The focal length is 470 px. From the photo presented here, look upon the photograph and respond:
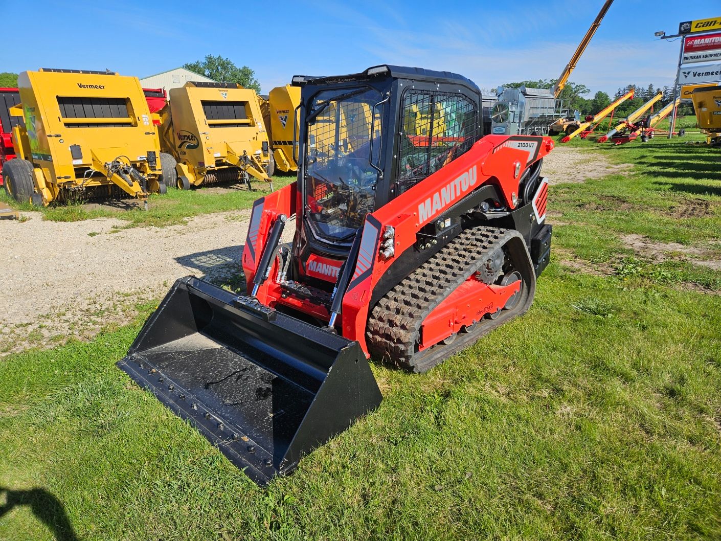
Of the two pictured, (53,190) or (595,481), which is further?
(53,190)

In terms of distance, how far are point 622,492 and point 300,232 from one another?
2.96 metres

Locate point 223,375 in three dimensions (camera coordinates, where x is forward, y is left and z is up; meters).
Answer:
(3.43, 0.99, -0.76)

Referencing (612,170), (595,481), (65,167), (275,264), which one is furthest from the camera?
(612,170)

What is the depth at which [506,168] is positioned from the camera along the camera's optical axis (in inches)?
165

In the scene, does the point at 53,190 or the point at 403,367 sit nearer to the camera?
the point at 403,367

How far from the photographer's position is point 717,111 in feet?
53.8

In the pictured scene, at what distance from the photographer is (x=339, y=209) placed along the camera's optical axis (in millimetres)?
3939

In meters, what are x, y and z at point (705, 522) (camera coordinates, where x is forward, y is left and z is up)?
(2.23, -1.62, -1.19)

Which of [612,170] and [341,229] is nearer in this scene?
[341,229]

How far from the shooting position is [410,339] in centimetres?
323

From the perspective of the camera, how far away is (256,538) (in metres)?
2.25

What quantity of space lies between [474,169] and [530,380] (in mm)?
1681

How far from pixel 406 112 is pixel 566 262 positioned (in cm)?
370

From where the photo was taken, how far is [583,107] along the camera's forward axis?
5322 centimetres

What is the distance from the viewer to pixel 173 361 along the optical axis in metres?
3.64

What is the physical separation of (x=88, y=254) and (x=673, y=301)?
7.39m

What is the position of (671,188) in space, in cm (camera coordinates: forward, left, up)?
(1095, -719, 190)

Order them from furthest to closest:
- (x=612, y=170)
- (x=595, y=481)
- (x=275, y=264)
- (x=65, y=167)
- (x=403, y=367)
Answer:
(x=612, y=170) > (x=65, y=167) > (x=275, y=264) > (x=403, y=367) > (x=595, y=481)

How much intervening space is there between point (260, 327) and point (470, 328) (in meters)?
1.77

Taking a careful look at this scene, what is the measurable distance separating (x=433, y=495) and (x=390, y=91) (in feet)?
8.63

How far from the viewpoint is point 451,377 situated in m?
3.51

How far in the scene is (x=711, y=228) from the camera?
739 centimetres
